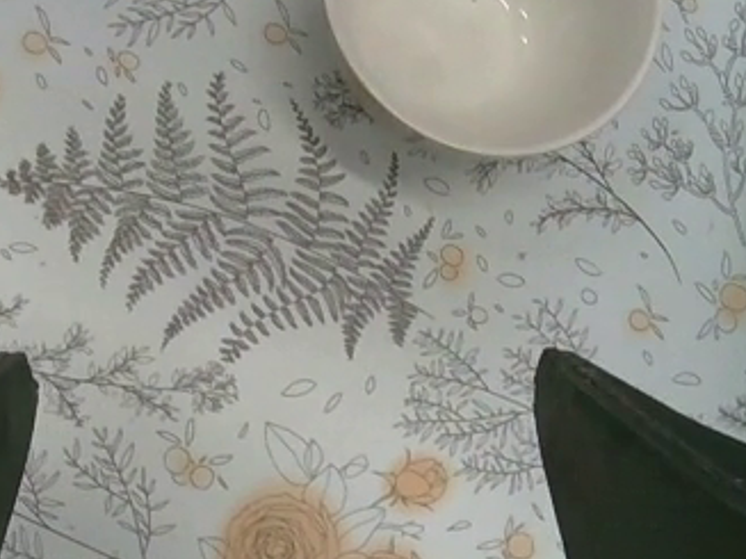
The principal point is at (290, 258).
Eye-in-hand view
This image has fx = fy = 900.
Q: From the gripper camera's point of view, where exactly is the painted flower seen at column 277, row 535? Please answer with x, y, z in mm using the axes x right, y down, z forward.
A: [-5, 96, 313]
